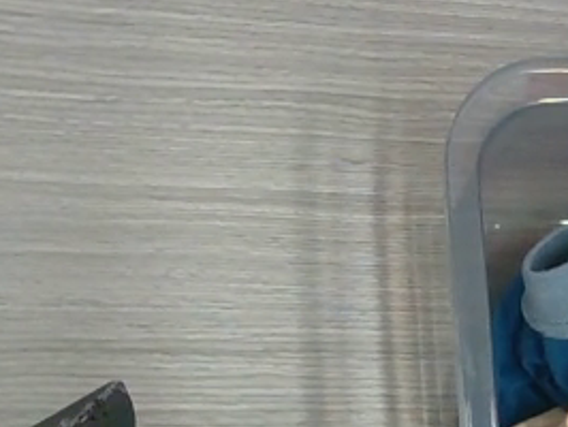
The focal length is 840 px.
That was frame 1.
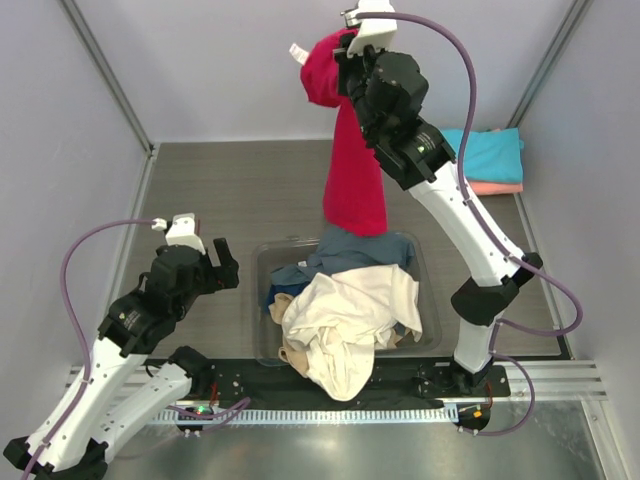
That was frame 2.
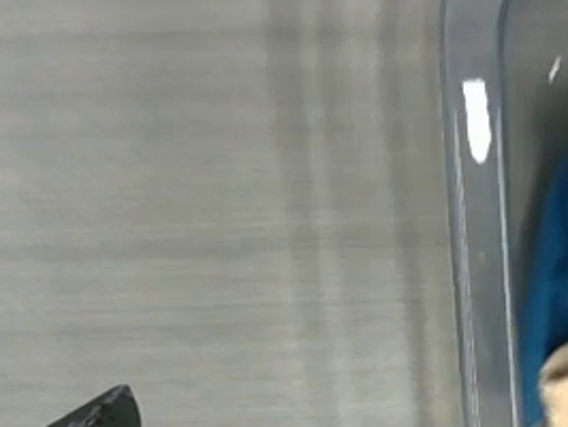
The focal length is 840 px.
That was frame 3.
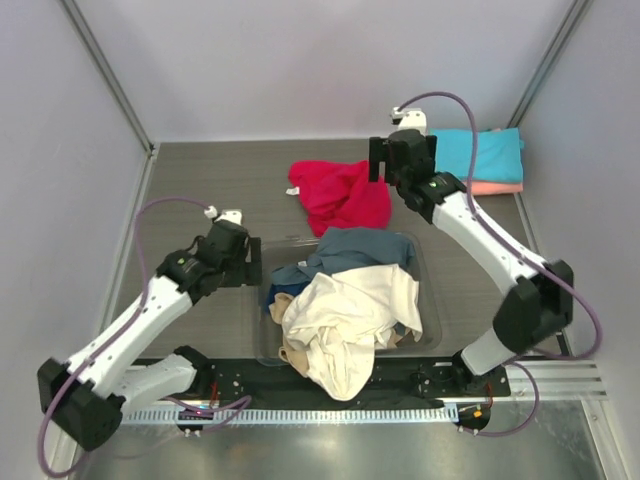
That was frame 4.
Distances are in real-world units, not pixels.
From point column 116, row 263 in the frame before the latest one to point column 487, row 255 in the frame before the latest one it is 14 centimeters.
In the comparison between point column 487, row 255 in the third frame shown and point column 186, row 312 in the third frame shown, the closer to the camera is point column 487, row 255 in the third frame shown.
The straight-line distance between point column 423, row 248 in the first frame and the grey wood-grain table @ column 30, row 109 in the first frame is 18 centimeters.
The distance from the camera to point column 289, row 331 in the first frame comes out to 36 centimeters.
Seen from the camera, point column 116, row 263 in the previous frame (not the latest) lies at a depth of 28 centimeters.
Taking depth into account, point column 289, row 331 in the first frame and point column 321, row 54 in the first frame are 13 centimeters apart.
